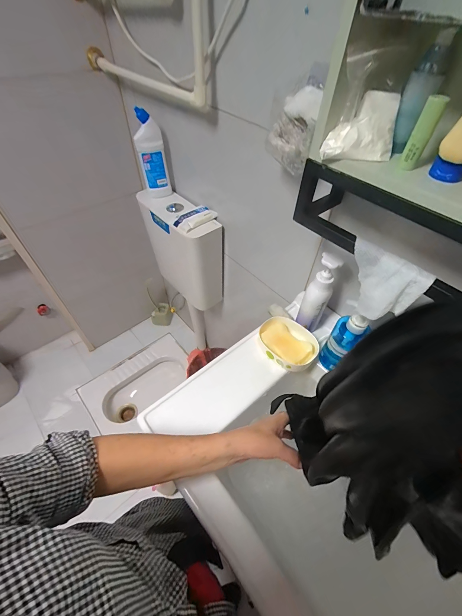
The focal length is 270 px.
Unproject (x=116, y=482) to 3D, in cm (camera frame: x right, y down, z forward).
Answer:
(-14.1, 21.7, 32.8)

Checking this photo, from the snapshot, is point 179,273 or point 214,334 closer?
point 179,273

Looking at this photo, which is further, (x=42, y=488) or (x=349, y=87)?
(x=349, y=87)

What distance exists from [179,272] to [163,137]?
46.0 centimetres

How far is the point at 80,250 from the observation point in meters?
1.37

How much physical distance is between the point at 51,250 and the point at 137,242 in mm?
397

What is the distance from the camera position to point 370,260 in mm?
389

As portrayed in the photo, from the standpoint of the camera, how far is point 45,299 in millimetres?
1451

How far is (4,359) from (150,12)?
1684 millimetres

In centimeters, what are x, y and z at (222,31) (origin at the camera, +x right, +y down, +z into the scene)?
(-1.5, -53.7, 53.4)

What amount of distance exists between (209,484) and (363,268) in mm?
434

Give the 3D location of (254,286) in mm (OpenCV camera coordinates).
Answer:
(134, -119, 1479)

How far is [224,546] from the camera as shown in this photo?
40.9 cm

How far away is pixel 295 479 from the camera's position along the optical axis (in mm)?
534

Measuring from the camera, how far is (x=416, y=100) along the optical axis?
334mm

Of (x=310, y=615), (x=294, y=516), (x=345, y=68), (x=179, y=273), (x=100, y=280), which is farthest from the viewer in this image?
(x=100, y=280)

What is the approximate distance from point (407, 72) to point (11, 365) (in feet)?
6.78

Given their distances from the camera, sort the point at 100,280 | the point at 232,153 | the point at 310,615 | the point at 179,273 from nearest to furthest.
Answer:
the point at 310,615, the point at 232,153, the point at 179,273, the point at 100,280

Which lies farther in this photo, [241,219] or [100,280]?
[100,280]

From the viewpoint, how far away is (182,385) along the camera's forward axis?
559 mm

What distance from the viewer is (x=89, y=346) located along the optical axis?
168.6 cm

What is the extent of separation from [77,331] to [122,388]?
1.550 ft

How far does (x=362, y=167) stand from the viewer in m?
0.37
